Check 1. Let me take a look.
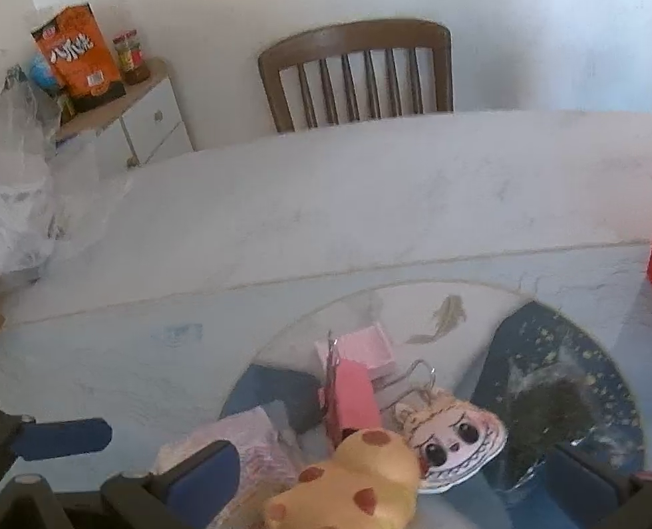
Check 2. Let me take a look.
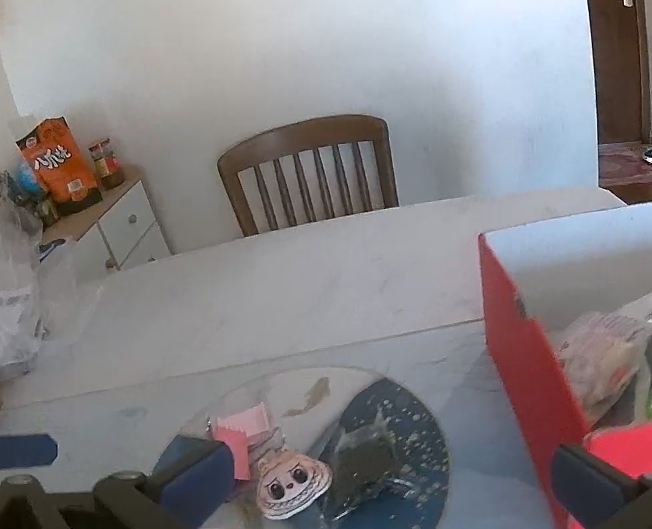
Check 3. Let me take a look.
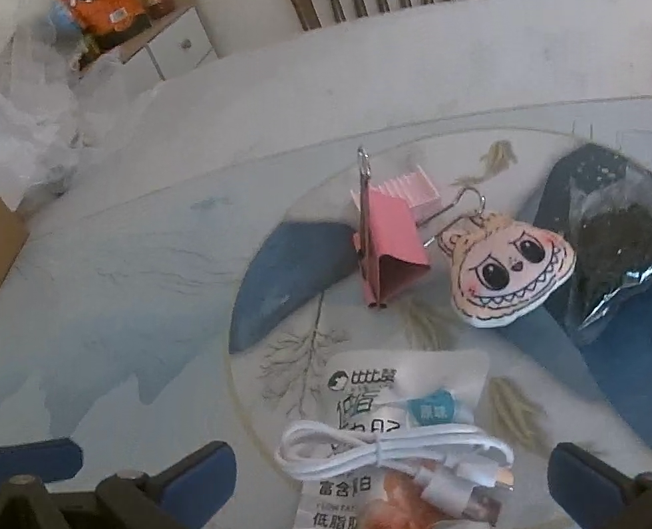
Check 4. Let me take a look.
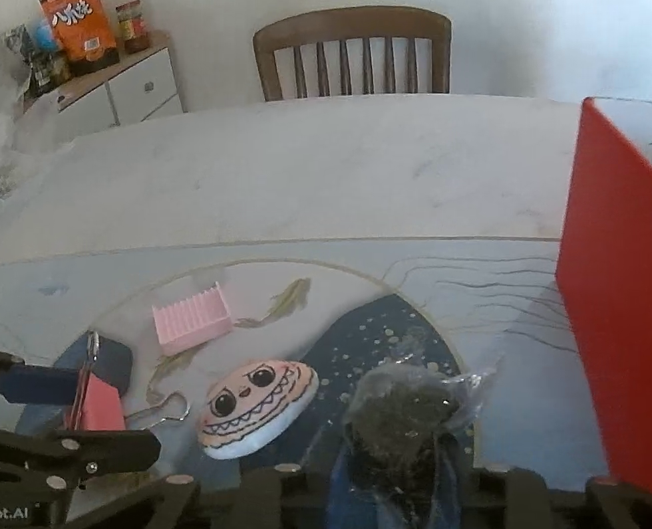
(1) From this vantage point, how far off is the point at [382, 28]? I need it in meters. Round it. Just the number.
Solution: 1.04
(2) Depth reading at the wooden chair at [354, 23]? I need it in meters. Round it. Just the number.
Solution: 1.05
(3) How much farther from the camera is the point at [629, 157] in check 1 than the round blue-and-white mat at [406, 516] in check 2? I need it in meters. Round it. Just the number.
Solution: 0.16
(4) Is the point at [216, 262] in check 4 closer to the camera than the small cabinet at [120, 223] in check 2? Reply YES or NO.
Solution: YES.
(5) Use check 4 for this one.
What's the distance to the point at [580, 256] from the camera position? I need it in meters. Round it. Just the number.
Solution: 0.22
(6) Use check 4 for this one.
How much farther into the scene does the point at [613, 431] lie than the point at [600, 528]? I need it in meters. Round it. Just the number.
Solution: 0.10
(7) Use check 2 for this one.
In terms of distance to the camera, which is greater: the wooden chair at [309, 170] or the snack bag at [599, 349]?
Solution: wooden chair
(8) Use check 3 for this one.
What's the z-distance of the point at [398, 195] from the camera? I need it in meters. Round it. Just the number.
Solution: 0.27
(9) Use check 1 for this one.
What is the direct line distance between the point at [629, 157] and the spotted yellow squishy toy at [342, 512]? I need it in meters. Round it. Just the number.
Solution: 0.47
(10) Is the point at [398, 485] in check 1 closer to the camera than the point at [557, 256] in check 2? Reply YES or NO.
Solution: YES.
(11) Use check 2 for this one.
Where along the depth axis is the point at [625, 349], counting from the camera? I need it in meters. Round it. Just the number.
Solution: 0.27
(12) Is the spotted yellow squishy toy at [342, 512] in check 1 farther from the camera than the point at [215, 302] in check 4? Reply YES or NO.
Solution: NO.
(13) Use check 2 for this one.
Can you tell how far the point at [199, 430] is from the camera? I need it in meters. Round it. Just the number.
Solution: 0.41
